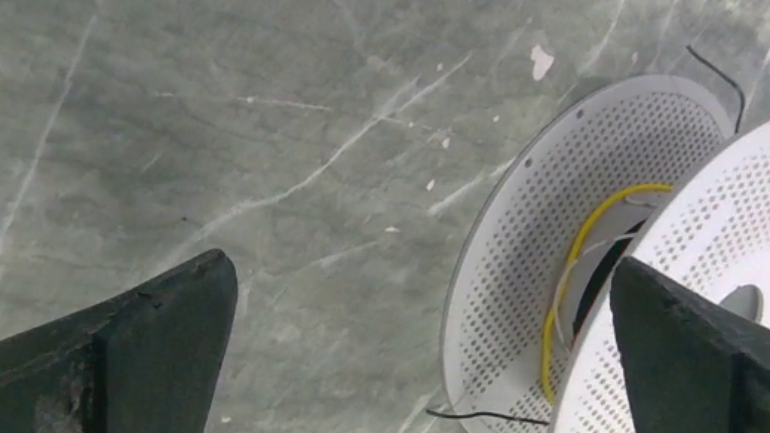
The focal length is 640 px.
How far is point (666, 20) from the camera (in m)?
0.27
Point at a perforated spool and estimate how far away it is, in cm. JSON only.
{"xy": [644, 131], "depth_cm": 28.8}
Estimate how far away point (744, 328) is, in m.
0.10
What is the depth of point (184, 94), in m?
0.17
